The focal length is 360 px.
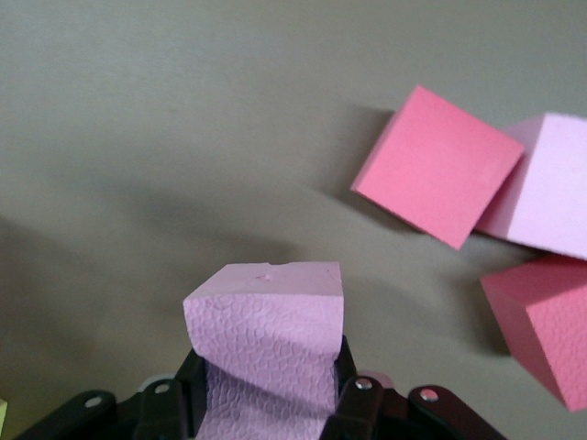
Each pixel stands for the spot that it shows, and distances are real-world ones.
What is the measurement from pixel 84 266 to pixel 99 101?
4.80 inches

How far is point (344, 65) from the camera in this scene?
0.753 ft

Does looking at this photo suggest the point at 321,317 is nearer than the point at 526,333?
Yes

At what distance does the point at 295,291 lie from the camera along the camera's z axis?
136 mm

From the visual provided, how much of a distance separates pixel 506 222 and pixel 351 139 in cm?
10.5

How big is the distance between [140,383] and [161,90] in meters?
0.219

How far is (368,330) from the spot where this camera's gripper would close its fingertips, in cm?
10.3

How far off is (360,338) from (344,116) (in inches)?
5.97

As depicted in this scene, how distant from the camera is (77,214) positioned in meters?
0.262

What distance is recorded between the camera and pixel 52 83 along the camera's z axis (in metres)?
0.253

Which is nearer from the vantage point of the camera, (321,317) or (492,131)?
(321,317)

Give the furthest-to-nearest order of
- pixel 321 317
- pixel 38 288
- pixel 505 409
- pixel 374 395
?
1. pixel 38 288
2. pixel 505 409
3. pixel 321 317
4. pixel 374 395

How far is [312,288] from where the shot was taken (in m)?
0.141

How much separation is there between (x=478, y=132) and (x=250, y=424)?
6.45 inches

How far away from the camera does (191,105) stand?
9.60 inches

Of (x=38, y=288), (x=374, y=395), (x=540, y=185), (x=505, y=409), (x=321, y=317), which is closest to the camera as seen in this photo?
(x=374, y=395)

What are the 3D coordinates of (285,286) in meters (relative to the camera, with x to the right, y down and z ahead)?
(-0.004, 0.026, 0.144)

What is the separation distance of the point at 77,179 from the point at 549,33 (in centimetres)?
32.9

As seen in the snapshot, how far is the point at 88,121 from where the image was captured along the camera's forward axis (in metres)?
0.253

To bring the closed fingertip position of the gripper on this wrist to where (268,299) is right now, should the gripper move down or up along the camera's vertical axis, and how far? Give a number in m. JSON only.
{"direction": "up", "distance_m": 0.031}

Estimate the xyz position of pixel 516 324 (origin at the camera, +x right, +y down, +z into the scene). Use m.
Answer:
(0.123, 0.057, 0.196)

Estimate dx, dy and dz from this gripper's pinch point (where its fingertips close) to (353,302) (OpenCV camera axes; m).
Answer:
(0.051, -0.004, 0.081)

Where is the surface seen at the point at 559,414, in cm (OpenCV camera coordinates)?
(17.7, 12.9, 23.6)

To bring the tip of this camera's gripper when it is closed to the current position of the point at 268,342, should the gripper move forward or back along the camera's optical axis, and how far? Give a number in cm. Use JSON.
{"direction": "back", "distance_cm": 3.0}

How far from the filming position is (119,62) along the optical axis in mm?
246

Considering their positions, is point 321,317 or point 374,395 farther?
point 321,317

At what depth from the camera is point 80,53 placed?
0.249 metres
